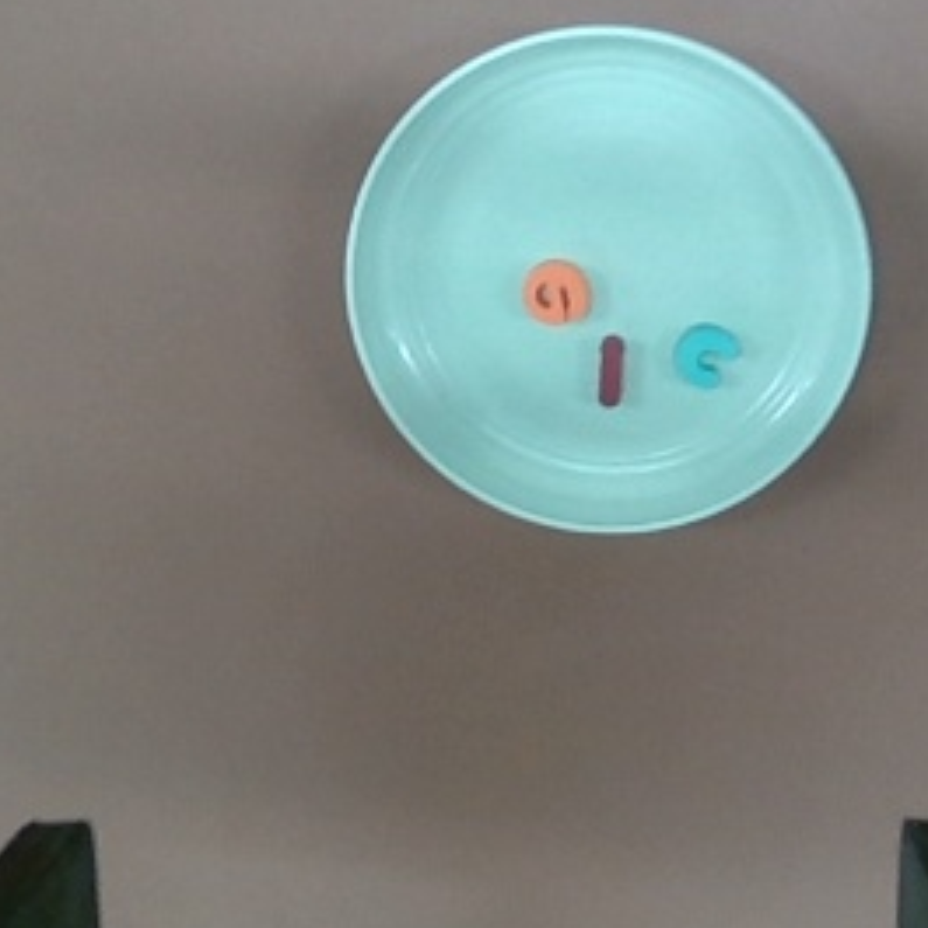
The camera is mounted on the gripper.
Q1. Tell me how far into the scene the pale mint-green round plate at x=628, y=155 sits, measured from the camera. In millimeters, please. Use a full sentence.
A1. Looking through the camera, the pale mint-green round plate at x=628, y=155 is about 517mm away.

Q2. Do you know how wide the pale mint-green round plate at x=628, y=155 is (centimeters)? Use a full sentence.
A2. Edge to edge, the pale mint-green round plate at x=628, y=155 spans 19.7cm.

